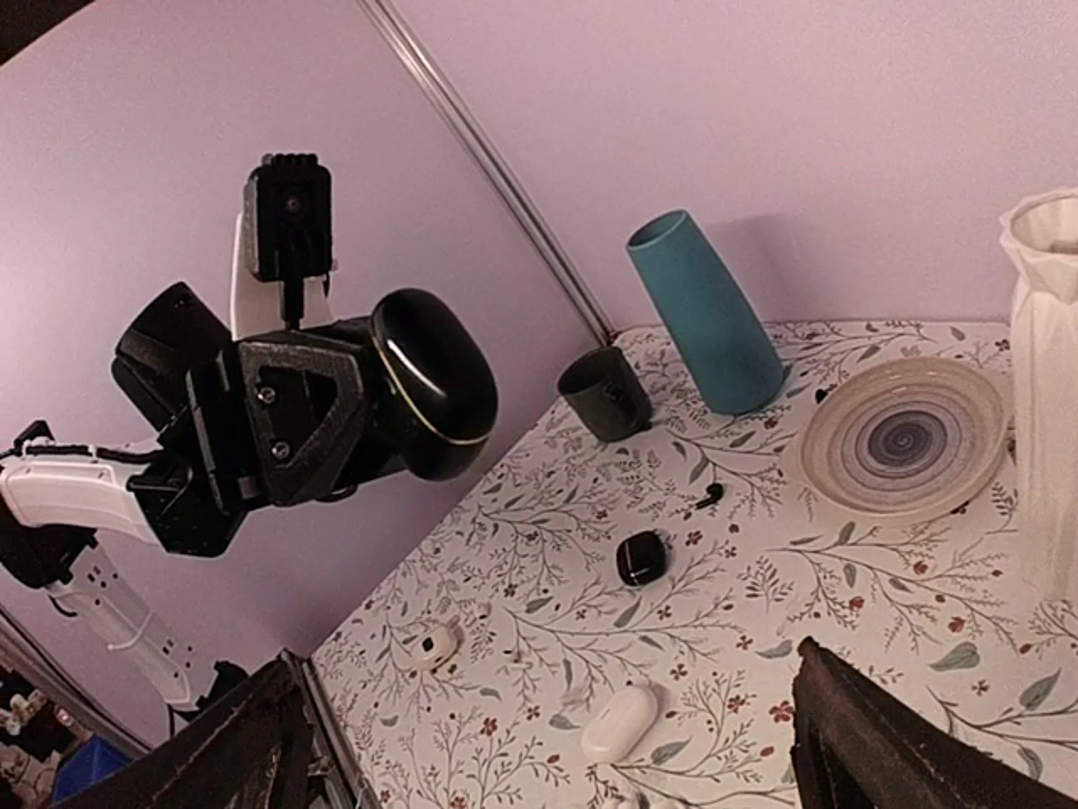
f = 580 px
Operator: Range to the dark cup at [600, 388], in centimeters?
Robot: 64.6
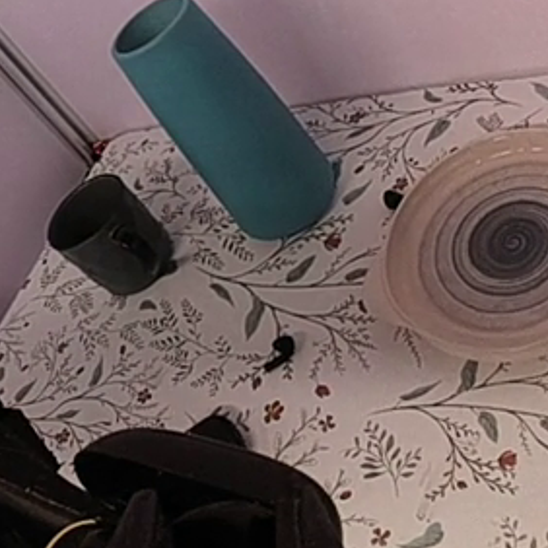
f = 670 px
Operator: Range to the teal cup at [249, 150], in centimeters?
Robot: 50.7
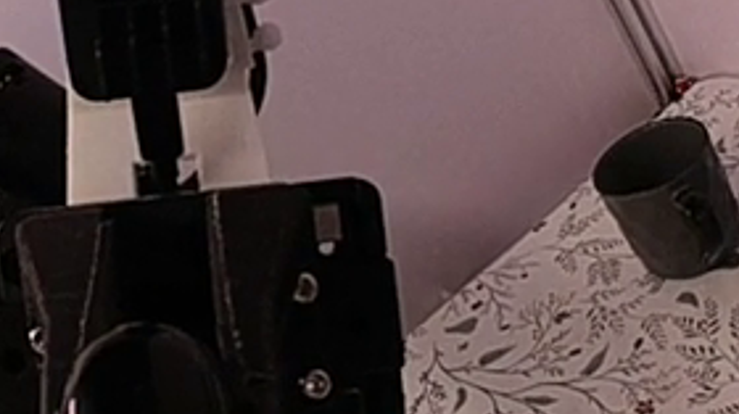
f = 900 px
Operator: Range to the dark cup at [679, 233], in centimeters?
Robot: 60.0
